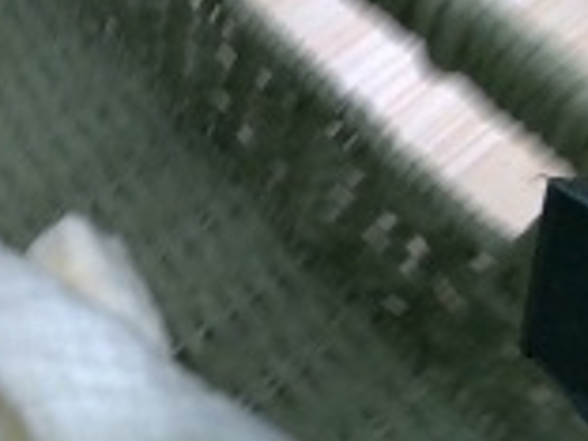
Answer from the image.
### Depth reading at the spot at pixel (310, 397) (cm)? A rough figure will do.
21 cm

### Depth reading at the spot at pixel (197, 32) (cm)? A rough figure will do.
20 cm

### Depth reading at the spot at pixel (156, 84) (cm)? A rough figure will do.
24 cm

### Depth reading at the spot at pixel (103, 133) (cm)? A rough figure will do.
24 cm

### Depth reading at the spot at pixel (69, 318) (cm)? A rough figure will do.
17 cm

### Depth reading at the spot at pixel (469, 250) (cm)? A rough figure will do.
17 cm

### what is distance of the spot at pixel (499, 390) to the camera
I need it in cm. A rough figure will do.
20 cm

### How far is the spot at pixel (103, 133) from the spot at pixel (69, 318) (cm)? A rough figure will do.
9 cm

